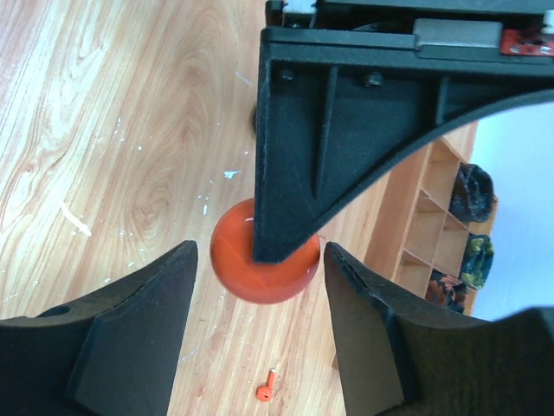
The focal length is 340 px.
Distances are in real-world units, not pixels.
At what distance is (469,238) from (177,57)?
506mm

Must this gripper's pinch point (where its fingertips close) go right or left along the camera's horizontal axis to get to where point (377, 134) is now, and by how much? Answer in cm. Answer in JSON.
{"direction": "right", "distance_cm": 4.4}

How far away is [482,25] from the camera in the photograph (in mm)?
106

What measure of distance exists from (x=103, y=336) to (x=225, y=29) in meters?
0.31

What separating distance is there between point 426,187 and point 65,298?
1.607 ft

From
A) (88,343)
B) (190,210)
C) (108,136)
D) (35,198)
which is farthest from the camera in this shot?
(190,210)

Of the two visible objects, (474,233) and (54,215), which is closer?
(54,215)

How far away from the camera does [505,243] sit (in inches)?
22.83

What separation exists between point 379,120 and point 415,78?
0.02 metres

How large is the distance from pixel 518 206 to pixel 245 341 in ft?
1.74

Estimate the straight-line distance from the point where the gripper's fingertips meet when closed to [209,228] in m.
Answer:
0.18

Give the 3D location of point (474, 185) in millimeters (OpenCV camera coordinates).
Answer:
(316, -31, 527)

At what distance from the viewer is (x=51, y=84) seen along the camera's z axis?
23.6 centimetres

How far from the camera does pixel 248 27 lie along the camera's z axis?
0.33m

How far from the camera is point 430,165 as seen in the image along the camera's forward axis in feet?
1.74

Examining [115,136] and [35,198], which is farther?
[115,136]

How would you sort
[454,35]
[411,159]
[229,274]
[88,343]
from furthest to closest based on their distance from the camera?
[411,159], [229,274], [454,35], [88,343]

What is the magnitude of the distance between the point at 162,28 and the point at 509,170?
2.049ft

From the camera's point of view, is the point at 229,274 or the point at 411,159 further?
the point at 411,159

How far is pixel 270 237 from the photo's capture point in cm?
13.5

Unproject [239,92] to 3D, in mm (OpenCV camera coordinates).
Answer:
(-34, -110, 326)

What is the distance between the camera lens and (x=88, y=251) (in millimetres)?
258

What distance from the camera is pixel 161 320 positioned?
0.10m

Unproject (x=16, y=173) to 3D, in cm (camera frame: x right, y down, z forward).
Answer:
(-17.6, -2.2, 22.7)

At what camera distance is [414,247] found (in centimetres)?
50.5

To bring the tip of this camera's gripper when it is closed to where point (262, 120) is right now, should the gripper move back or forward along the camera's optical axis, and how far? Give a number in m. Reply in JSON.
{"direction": "back", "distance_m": 0.033}

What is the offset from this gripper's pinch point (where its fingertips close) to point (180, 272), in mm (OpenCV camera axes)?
(-28, 5, -24)
